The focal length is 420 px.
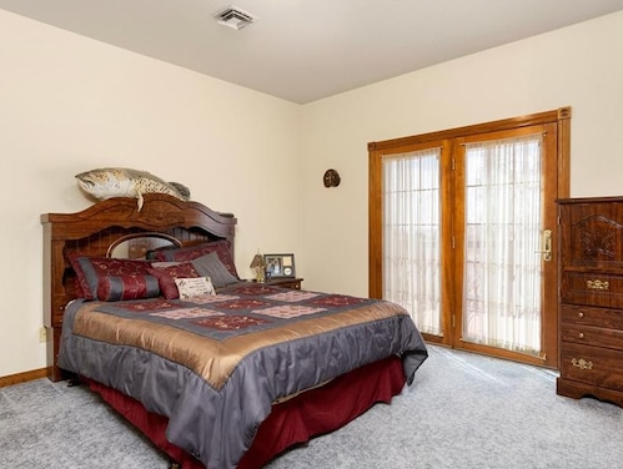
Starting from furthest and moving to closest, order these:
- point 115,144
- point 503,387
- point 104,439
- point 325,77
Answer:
point 325,77 > point 115,144 > point 503,387 > point 104,439

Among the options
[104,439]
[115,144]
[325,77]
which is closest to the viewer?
[104,439]

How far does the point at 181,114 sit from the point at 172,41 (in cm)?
74

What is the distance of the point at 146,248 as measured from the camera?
379 centimetres

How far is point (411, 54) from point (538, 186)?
63.2 inches

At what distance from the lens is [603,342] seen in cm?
264

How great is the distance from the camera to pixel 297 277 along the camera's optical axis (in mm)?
5240

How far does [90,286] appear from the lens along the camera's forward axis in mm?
3059

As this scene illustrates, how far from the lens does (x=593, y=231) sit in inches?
106

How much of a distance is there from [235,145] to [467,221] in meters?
2.55

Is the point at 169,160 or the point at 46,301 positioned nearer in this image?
the point at 46,301

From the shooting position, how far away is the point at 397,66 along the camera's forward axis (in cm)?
403

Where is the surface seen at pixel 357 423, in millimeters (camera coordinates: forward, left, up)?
(2470, -273, -1111)

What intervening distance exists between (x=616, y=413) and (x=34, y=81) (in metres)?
4.62

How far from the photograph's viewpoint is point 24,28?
3.17 m

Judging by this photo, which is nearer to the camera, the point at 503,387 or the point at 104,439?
the point at 104,439

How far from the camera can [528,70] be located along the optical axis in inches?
134

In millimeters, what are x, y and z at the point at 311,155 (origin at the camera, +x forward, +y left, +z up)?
(5169, -3, 980)

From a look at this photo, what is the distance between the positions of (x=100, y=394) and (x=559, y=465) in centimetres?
270

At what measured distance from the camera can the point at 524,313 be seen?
11.4 feet

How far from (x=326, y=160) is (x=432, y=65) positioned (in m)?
1.58

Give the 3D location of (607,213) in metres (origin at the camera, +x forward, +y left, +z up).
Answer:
(2.63, -1.90, 0.13)

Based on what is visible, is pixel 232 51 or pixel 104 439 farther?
pixel 232 51
